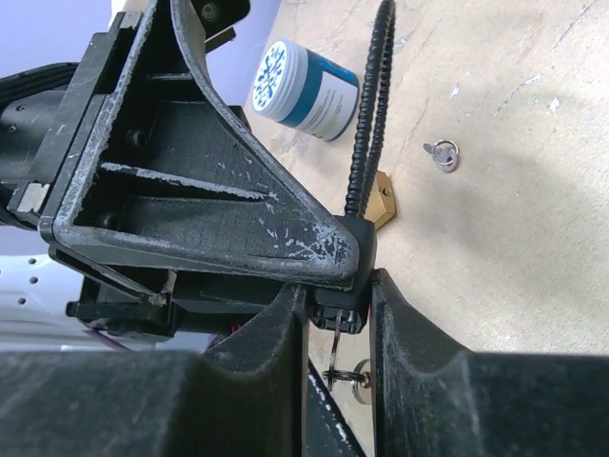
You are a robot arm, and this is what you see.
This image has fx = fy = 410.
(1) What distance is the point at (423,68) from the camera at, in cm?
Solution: Close to 28.3 centimetres.
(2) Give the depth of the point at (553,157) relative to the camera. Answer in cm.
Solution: Somewhere near 18.6 centimetres.
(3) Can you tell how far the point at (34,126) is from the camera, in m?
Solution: Close to 0.158 metres.
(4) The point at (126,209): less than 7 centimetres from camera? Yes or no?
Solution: no
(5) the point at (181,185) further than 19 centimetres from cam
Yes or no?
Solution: no
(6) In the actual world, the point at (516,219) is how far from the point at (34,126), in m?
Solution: About 0.209 metres, straight-line.
